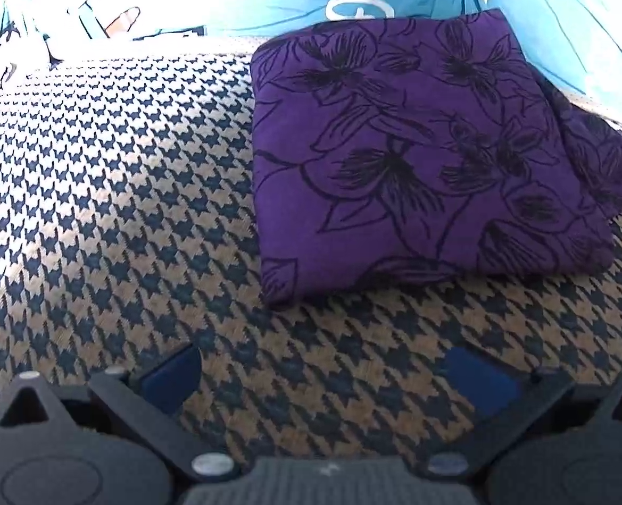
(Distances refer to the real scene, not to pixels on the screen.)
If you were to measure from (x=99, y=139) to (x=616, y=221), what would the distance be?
0.445 meters

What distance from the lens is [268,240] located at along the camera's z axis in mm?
208

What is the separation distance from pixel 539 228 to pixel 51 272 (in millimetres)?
311

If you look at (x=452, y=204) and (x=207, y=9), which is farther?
(x=207, y=9)

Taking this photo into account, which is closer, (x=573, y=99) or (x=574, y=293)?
(x=574, y=293)

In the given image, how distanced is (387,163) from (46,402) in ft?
0.658

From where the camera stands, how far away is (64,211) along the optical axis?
264 millimetres

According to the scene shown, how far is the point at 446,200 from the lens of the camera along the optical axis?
0.204 metres

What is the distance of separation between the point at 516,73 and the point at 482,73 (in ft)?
0.102

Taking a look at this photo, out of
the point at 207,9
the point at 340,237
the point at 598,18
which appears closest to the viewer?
the point at 340,237

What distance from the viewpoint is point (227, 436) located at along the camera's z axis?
0.168 metres

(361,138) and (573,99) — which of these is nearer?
(361,138)

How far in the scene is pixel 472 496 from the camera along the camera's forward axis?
49 mm

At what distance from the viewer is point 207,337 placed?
202mm

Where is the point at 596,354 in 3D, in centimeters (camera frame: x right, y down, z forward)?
(16.5, 6.0, 18.1)

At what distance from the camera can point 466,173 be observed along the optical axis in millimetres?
216

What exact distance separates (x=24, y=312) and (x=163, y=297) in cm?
10.3

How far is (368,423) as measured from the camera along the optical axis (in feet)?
0.562

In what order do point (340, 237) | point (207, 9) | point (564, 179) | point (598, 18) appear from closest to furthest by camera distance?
point (340, 237)
point (564, 179)
point (598, 18)
point (207, 9)

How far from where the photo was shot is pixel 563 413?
7.3cm

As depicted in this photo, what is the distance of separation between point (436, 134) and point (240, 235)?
0.140 m

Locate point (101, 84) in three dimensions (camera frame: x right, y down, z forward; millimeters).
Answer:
(-244, -193, 384)

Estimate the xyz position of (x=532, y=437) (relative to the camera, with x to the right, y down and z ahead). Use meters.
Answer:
(0.045, 0.038, 0.065)
